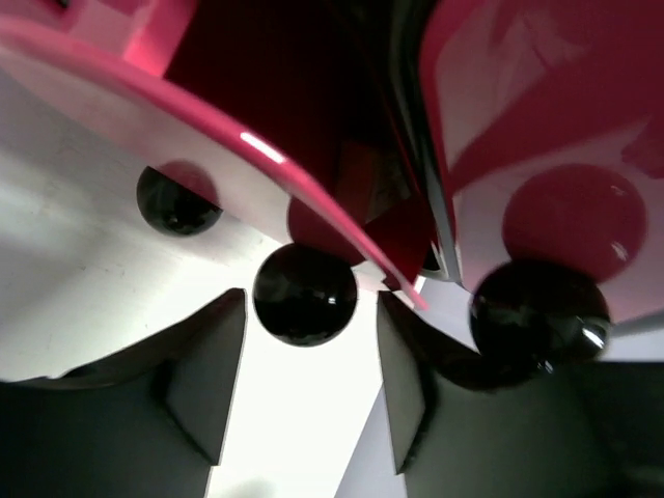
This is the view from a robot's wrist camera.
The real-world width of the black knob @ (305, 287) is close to 0.031 m.
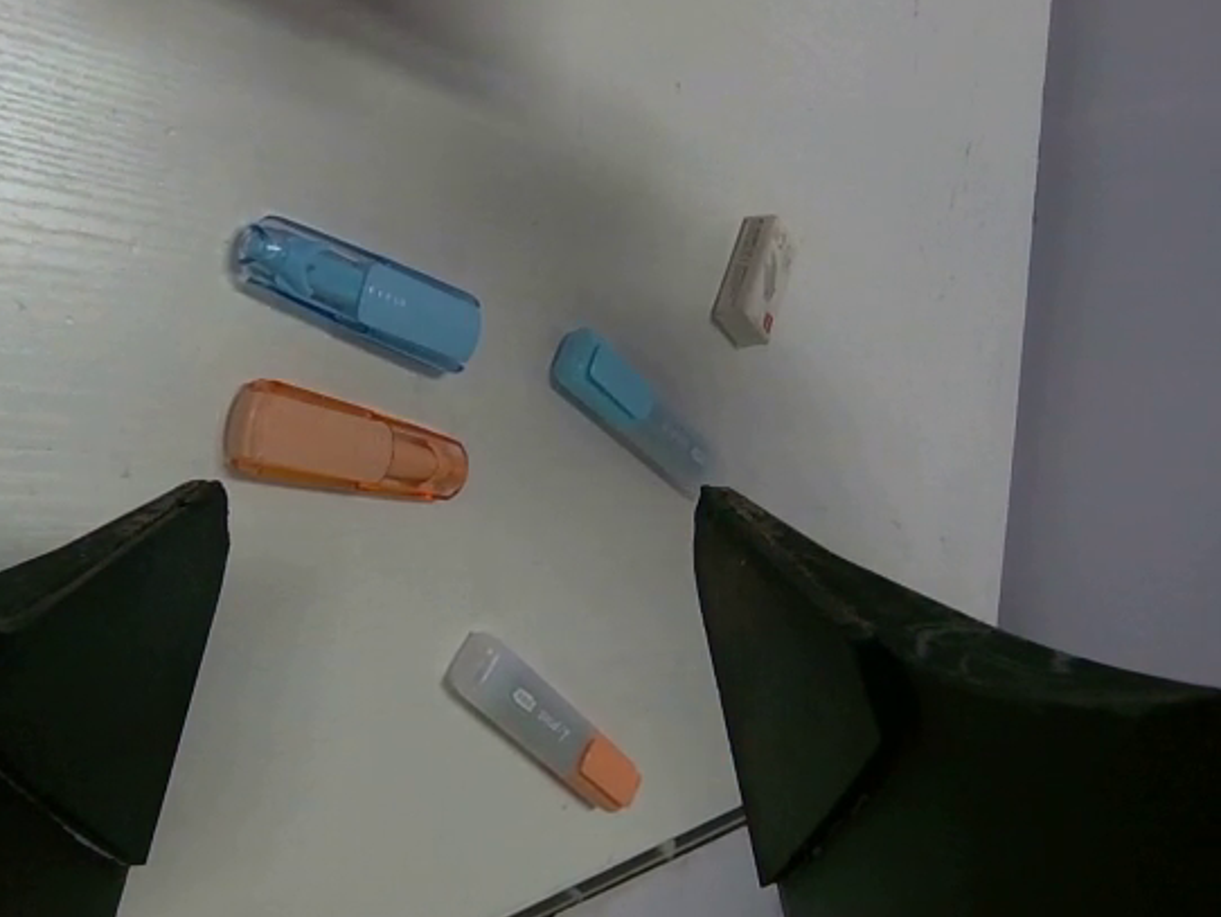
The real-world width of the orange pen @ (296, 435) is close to 0.024 m.
